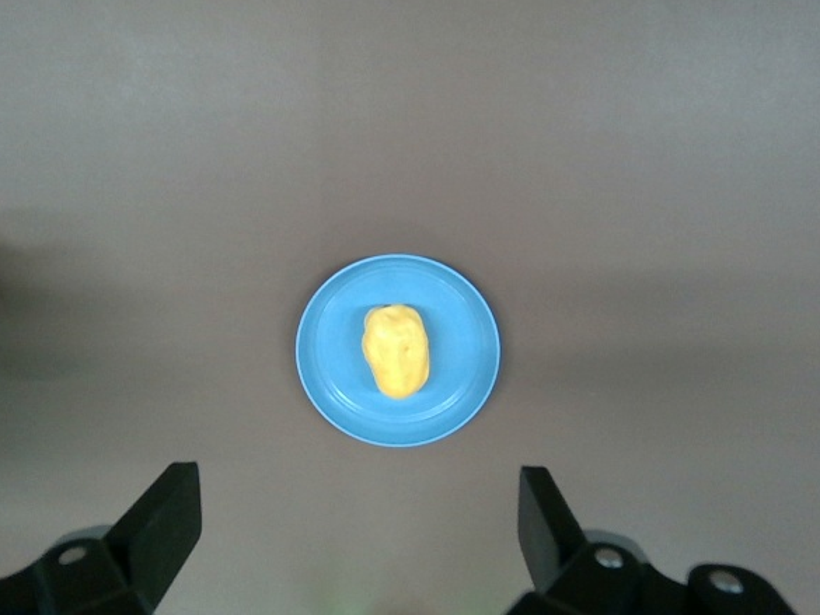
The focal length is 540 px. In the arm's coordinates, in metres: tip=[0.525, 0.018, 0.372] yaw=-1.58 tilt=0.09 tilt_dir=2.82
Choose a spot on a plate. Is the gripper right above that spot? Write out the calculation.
Plate: pixel (460, 324)
Where the gripper would land: (395, 266)
Error right in the image ≈ 0.063 m
Error up in the image ≈ -0.057 m
Image right, in the arm's axes = (cos(yaw), sin(yaw)) = (cos(-1.58), sin(-1.58)) = (-0.009, -1.000)
Image up, in the arm's axes = (-sin(yaw), cos(yaw)) = (1.000, -0.009)
Move = error right × image right + error up × image up = 0.063 × (-0.009, -1.000) + (-0.057) × (1.000, -0.009) = (-0.058, -0.062) m
Target = tip + move = (0.525, 0.018) + (-0.058, -0.062) = (0.467, -0.044) m
Distance to move = √((-0.058)² + (-0.062)²) = 0.085 m
Lined up (within 0.02 m)? 0.085 ≥ 0.02, so no
